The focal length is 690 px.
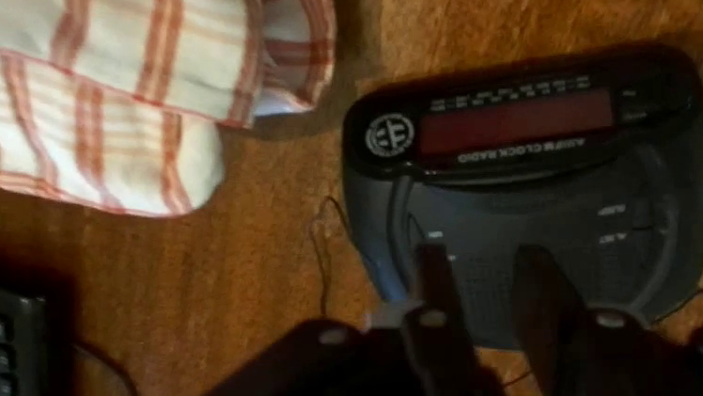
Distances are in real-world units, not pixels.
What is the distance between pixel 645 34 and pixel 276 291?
195 mm

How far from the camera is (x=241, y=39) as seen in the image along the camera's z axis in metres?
0.21

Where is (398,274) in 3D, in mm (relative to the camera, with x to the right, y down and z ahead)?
(18, 29, 264)

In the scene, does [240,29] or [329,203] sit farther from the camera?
[329,203]

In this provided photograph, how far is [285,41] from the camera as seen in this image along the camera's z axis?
0.835 feet

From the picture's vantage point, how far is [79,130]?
0.22 m

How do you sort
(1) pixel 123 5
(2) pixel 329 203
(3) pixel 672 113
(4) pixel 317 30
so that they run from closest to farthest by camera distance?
(1) pixel 123 5, (3) pixel 672 113, (4) pixel 317 30, (2) pixel 329 203

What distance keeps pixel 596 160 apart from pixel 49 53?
179mm

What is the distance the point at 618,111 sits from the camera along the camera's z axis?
0.24m

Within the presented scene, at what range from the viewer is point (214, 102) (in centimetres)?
21.4

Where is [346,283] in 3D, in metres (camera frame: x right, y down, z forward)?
(-0.003, 0.041, 0.324)

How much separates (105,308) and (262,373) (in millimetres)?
277

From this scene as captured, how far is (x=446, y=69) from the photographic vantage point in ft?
0.91

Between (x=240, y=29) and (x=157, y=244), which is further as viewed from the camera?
(x=157, y=244)

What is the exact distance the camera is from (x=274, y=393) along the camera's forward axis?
10.3cm

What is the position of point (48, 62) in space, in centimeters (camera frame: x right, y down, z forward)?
(-9.2, -4.1, 21.0)

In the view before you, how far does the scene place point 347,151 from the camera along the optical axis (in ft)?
0.86

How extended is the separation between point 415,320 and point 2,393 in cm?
31.0

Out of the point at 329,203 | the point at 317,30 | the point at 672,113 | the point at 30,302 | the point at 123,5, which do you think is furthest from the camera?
the point at 30,302

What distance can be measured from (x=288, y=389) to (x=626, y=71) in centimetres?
19.4

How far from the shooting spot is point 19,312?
333mm

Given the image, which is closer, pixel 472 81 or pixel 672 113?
pixel 672 113
